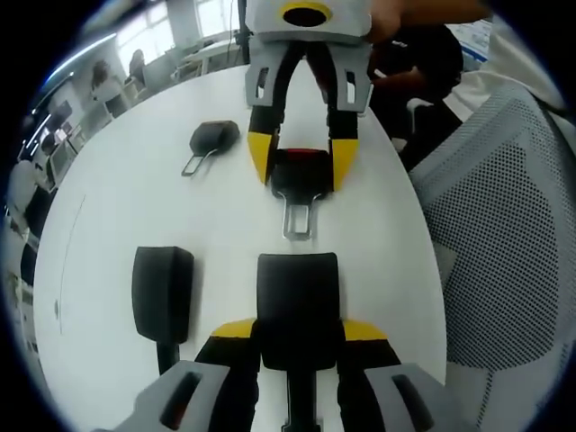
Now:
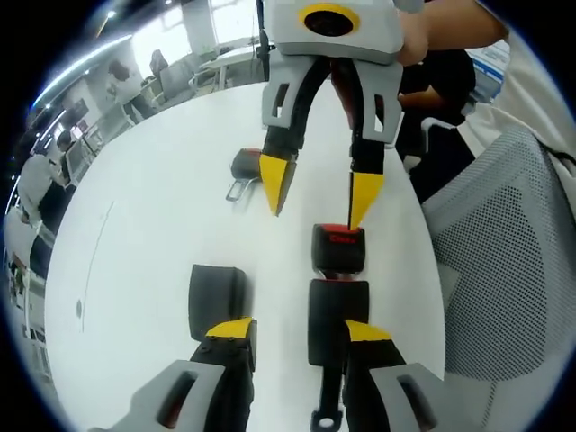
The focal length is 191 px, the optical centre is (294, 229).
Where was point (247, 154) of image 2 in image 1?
[207, 127]
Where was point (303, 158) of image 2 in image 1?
hidden
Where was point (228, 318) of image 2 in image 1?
[169, 306]
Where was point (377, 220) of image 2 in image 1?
[355, 187]
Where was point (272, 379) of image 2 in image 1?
hidden
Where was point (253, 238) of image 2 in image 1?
[206, 214]
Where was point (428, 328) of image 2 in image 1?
[427, 320]
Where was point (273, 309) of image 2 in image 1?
[224, 297]
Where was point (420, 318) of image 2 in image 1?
[416, 306]
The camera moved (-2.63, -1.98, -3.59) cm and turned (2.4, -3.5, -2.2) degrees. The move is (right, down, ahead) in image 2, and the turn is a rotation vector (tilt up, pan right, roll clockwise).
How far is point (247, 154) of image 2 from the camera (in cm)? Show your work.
In image 1: (207, 127)
Lens distortion: too large to triangulate
Depth by eye: about 23.4 cm
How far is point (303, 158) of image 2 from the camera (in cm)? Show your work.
In image 1: hidden, so can't triangulate
Depth by eye: about 26.0 cm
